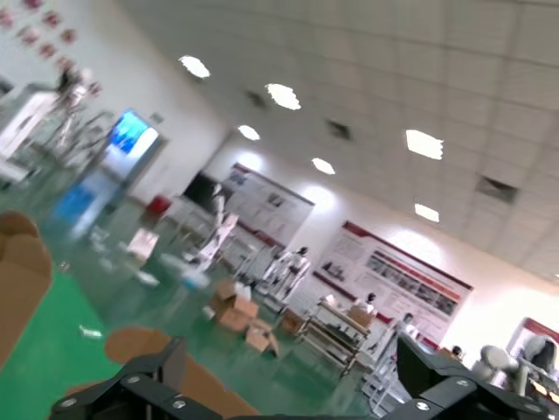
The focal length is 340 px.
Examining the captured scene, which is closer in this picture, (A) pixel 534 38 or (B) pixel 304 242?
(A) pixel 534 38

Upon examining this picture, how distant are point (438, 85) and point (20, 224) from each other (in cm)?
252.4

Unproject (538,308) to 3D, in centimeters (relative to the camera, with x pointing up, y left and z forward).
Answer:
(-97.9, -260.6, 342.8)

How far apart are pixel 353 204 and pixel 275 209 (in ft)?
3.278

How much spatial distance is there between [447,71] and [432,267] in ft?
7.748

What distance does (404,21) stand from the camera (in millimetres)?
2054

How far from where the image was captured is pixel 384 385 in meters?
3.316

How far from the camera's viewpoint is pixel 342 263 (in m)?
4.097

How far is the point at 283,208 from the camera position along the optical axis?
4.464 metres

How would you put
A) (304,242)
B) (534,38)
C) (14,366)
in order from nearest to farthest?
(14,366) < (534,38) < (304,242)

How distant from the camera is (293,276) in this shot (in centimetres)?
409.8

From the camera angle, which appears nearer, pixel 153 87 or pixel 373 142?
pixel 373 142

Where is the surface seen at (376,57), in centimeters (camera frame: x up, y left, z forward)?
(109.6, -67.3, 241.9)

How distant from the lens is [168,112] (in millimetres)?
4606

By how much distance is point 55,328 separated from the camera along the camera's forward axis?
27.71 inches

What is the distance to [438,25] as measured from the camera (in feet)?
6.400

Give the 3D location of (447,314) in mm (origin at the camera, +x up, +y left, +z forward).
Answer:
(-1094, -1771, 3620)

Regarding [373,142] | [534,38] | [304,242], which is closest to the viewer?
[534,38]

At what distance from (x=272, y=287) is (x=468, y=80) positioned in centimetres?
288.6

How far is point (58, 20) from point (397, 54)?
3.648 meters

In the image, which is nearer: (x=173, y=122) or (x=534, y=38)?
(x=534, y=38)

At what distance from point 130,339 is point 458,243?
419.6 cm

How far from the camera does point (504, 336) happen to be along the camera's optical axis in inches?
133.61
